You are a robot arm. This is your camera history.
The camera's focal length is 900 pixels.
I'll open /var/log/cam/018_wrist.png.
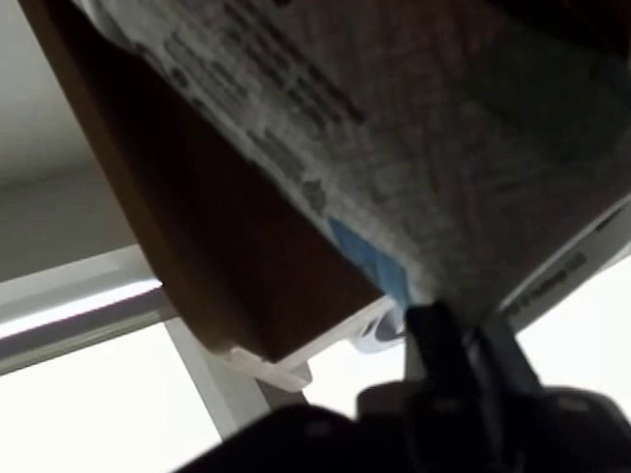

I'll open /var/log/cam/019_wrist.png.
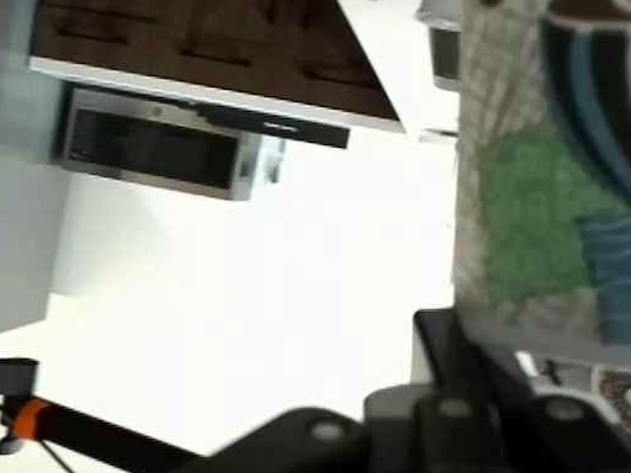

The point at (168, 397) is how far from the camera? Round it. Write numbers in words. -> three hundred forty-six centimetres
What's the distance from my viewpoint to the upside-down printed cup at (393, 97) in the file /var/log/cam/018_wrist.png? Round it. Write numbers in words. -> sixteen centimetres
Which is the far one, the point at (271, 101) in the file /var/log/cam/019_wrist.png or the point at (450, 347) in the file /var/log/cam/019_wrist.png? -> the point at (271, 101) in the file /var/log/cam/019_wrist.png
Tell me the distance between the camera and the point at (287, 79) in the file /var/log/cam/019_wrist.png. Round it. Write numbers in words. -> two hundred seventy-two centimetres
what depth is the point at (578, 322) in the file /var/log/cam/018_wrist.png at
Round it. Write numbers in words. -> one hundred twelve centimetres
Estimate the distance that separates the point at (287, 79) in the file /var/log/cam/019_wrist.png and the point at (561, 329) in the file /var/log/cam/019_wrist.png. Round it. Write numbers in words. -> two hundred sixty-four centimetres
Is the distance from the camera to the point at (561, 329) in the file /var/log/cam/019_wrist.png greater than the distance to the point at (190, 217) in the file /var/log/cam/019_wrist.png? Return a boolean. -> false
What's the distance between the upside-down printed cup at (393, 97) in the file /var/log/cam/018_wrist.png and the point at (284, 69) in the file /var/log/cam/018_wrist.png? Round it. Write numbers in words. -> two centimetres
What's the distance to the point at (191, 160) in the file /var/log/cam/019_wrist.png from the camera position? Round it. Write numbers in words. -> three hundred twenty-four centimetres
